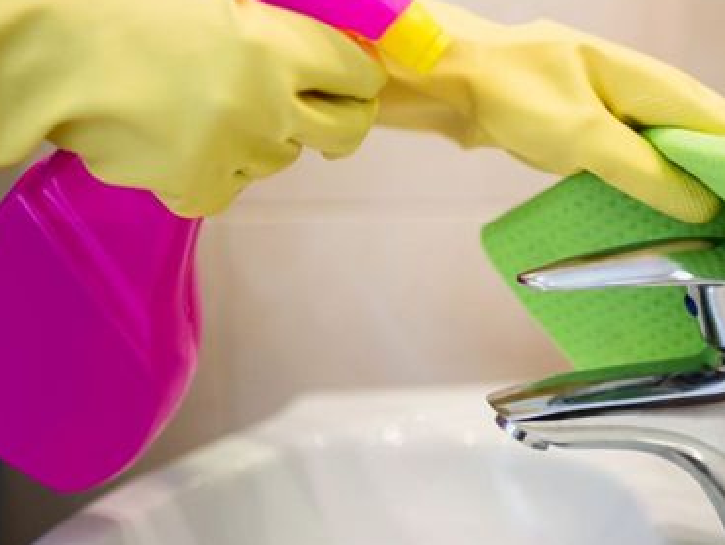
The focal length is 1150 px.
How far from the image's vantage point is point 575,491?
0.63m

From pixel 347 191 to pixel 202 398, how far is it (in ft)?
0.56

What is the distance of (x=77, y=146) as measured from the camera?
0.38 meters

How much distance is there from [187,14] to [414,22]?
2.9 inches

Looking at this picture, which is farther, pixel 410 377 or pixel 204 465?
pixel 410 377

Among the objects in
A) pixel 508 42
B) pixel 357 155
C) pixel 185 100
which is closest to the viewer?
pixel 185 100

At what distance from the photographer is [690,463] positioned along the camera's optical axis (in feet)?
1.56

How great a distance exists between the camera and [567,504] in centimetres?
63

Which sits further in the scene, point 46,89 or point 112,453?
point 112,453

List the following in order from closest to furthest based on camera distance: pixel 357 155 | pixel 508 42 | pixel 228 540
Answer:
pixel 508 42 < pixel 228 540 < pixel 357 155

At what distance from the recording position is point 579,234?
47 centimetres

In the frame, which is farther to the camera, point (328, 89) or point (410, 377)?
point (410, 377)

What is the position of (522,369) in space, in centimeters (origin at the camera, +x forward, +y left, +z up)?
(77, -11, -7)

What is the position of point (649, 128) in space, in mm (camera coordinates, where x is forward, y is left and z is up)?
(438, -110, 55)

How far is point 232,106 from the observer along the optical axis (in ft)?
1.20

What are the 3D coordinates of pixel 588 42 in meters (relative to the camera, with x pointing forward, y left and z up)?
(0.44, -0.09, 0.09)

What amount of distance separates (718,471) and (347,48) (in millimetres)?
233

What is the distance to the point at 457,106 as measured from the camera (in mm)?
456

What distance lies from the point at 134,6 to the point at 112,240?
0.12 meters

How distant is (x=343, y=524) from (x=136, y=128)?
1.14 ft

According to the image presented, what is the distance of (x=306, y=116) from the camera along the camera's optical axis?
385mm

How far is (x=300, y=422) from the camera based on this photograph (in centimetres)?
69

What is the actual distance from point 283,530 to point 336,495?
0.04m
